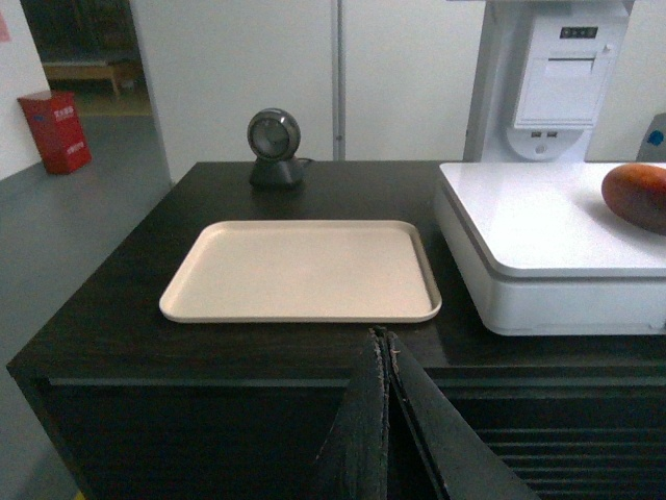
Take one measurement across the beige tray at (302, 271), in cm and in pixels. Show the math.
Actual size: about 30.0 cm
Edge pixels: (177, 271), (431, 271)
Size in pixels = 431 - 177 = 254 px
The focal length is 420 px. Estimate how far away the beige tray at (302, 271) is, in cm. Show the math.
Depth = focal length * actual size / size in pixels = 420 * 30.0 / 254 = 49.6 cm
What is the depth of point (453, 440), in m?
0.066
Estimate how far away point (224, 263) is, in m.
0.528
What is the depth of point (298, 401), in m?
0.388
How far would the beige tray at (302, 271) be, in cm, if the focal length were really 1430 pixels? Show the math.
Depth = focal length * actual size / size in pixels = 1430 * 30.0 / 254 = 168.9 cm
